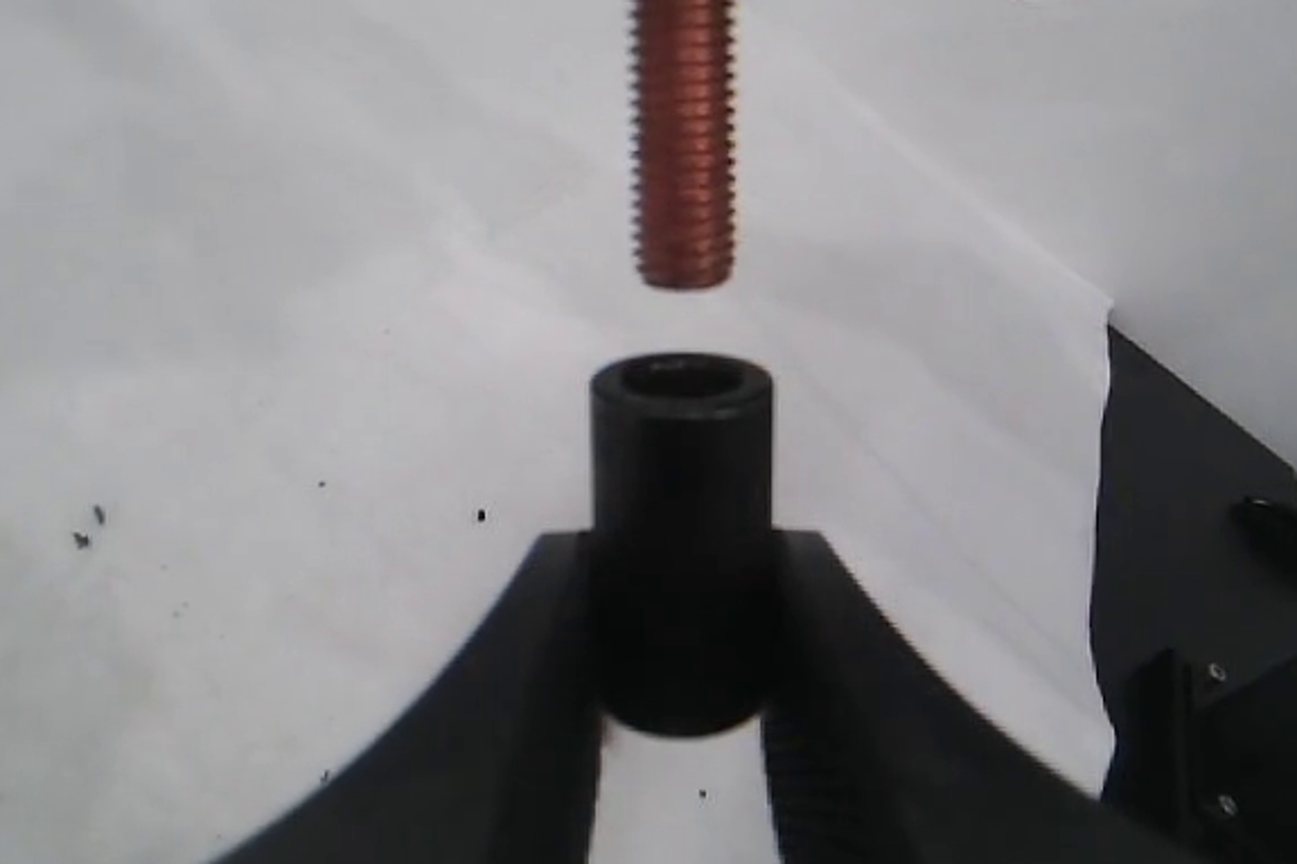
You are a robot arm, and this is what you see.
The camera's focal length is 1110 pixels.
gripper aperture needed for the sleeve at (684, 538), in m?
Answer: That'd be about 0.018 metres.
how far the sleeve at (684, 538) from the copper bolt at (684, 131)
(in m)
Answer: The distance is about 0.038 metres.
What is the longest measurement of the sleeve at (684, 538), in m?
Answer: Around 0.038 metres long.
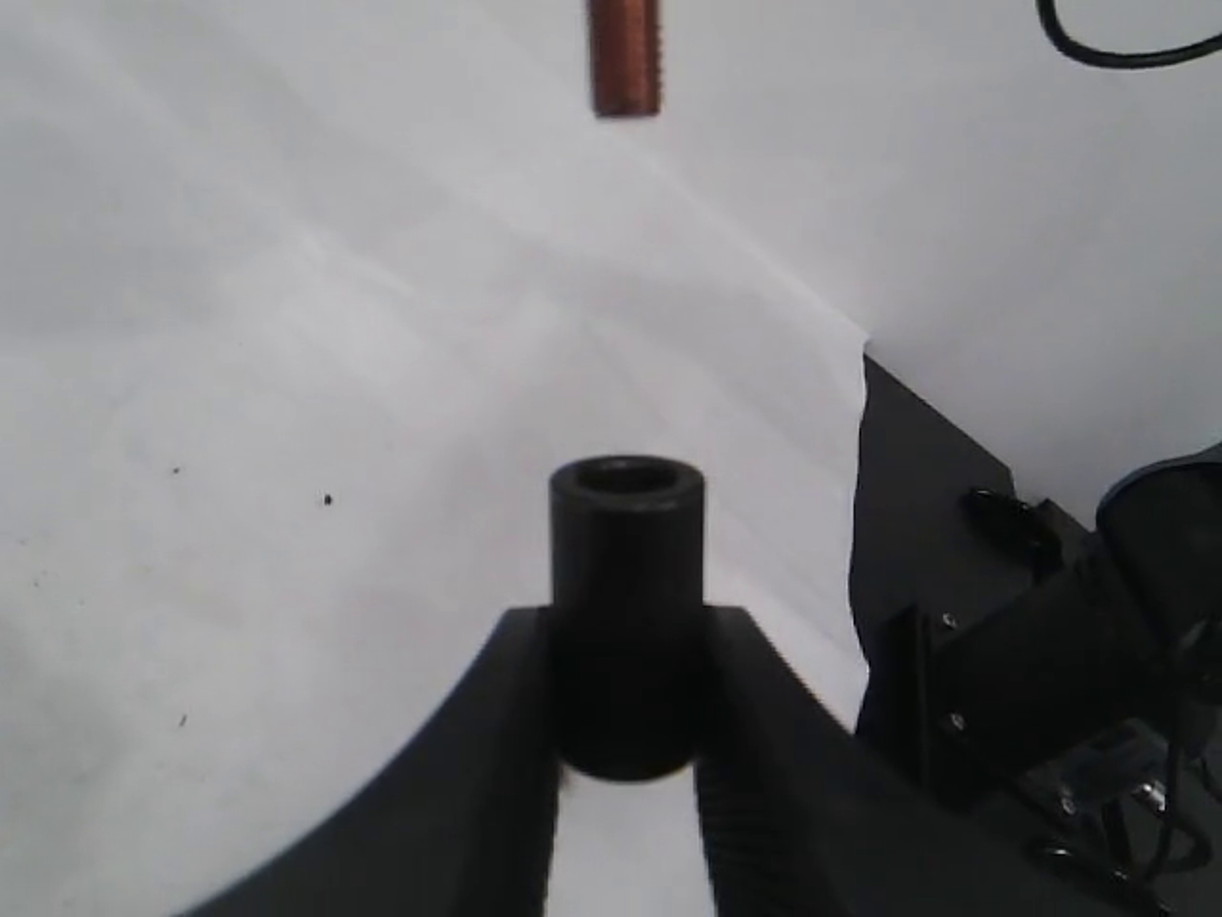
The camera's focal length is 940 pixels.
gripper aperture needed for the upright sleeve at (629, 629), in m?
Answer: That'd be about 0.018 metres.
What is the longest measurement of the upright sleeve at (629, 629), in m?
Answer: Around 0.038 metres long.
